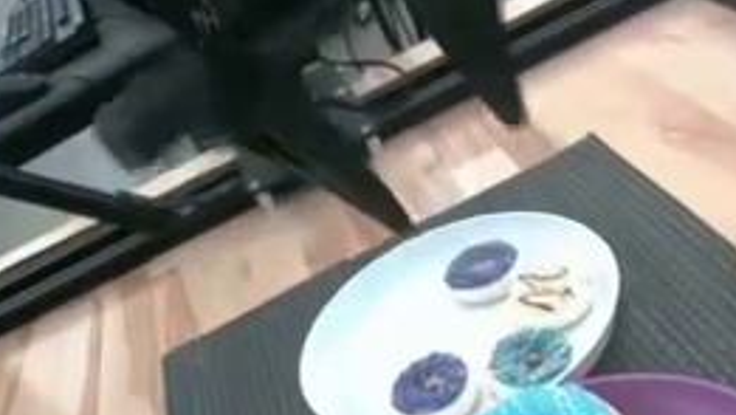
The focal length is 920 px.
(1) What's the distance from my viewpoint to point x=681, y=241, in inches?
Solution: roughly 21.4in
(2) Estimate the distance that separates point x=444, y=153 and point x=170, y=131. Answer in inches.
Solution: roughly 19.4in
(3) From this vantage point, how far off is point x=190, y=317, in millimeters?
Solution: roughly 702mm
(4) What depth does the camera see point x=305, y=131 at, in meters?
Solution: roughly 0.305m
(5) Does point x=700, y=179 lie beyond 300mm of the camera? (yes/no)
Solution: yes
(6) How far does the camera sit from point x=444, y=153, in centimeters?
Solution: roughly 75.7cm
